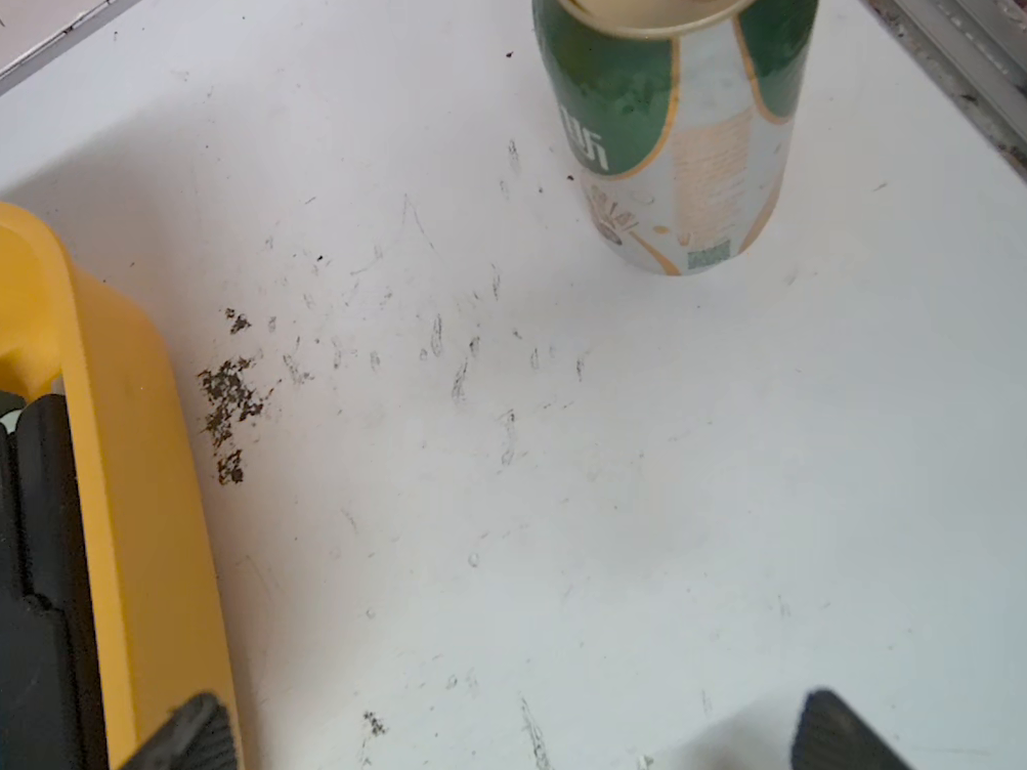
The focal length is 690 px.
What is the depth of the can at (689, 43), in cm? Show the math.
Real size ≈ 6.0 cm
Opposite edges: (535, 19), (803, 61)
Apparent size = √((803 − 535)² + (61 − 19)²) = 271 px
Distance from the camera = focal length × real size ÷ apparent size = 690 × 6.0 ÷ 271 = 15.3 cm
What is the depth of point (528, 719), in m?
0.216
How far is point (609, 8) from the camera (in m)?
0.146
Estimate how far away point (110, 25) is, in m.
0.353
